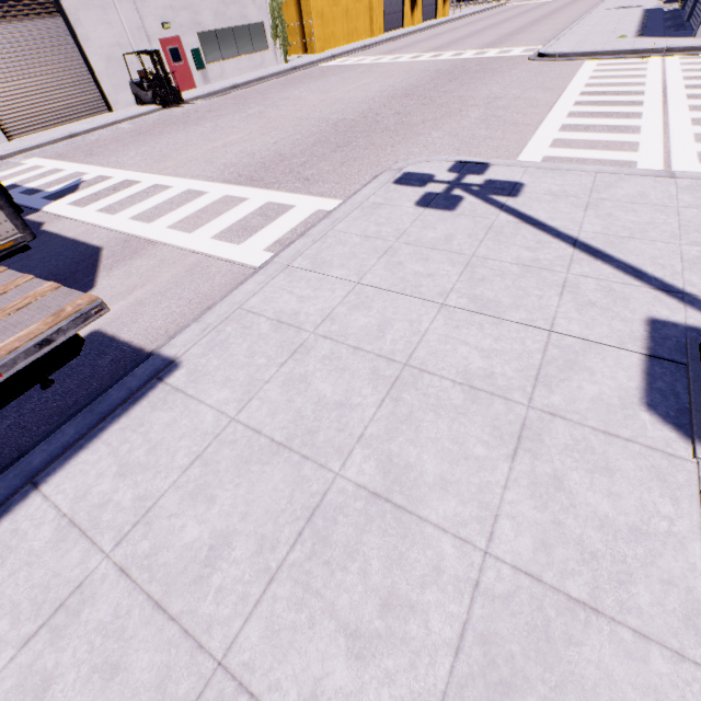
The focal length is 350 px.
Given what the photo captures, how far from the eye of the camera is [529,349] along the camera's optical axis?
379 cm

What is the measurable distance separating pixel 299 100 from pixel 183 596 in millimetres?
19649

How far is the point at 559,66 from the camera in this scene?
1609 centimetres

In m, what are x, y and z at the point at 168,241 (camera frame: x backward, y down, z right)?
(-7.17, -2.23, -3.73)

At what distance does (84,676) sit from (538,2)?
260 ft

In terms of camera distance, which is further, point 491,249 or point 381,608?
point 491,249

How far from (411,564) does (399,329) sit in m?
2.50

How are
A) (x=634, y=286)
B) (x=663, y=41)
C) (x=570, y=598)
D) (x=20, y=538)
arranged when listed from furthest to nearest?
(x=663, y=41), (x=634, y=286), (x=20, y=538), (x=570, y=598)

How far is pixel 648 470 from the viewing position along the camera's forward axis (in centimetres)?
277

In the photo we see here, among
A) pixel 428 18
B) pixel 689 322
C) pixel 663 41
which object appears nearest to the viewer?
pixel 689 322

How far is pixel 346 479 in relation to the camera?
9.75ft

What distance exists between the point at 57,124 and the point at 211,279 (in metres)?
18.2

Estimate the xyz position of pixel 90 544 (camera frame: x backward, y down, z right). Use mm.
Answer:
(-2799, 1552, -2077)

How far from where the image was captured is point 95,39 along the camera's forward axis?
652 inches

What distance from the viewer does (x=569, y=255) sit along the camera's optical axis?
4.93 m

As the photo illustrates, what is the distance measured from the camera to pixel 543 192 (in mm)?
6430

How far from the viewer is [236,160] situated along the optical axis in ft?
35.2

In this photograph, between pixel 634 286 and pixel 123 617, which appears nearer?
pixel 123 617

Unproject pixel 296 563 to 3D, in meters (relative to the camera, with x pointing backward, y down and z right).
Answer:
(-2.56, 1.56, -0.40)

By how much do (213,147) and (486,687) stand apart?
1457 cm

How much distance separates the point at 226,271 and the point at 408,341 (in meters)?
3.74

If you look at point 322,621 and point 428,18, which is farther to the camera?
point 428,18

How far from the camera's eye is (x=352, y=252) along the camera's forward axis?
5.59 meters
